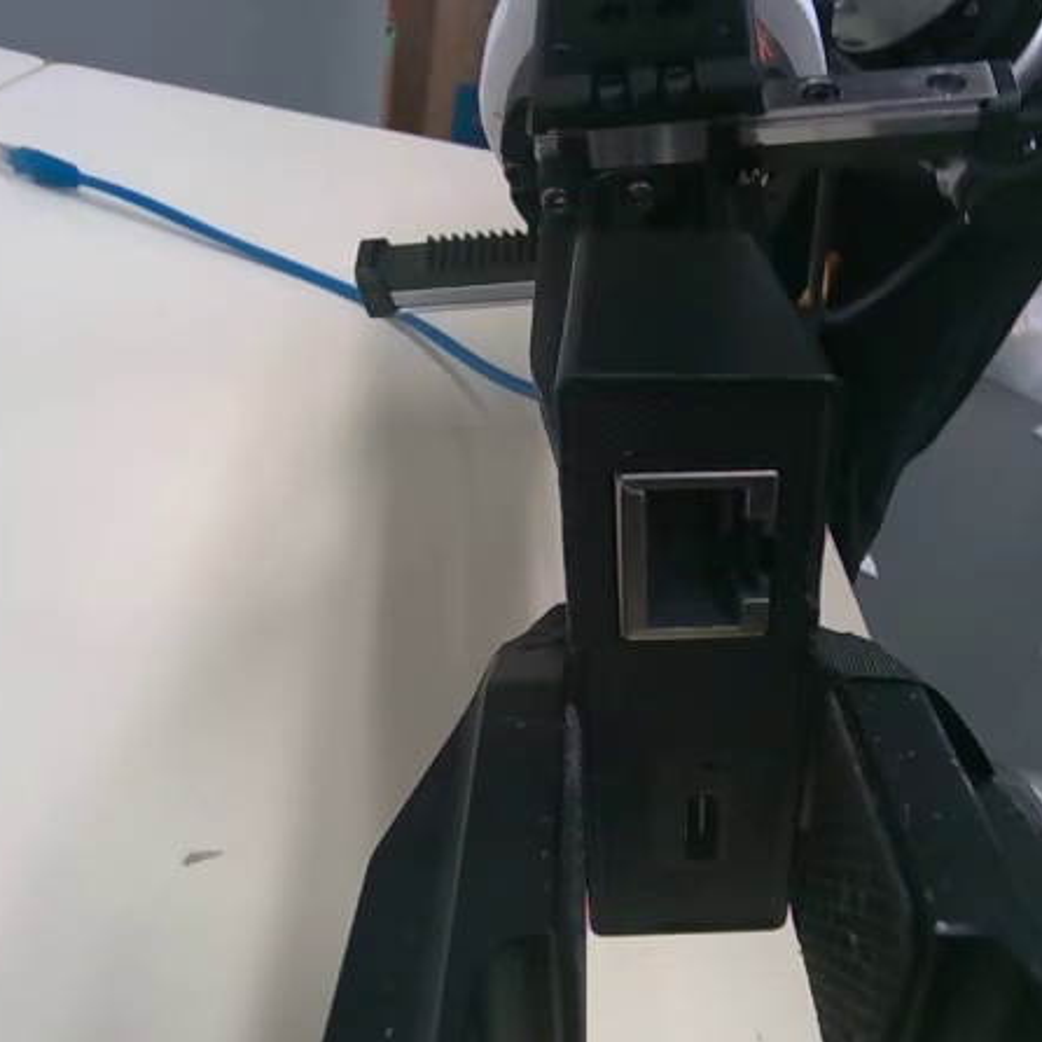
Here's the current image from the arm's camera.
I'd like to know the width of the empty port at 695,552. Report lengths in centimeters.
1.3 cm.
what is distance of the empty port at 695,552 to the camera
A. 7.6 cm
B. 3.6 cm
A
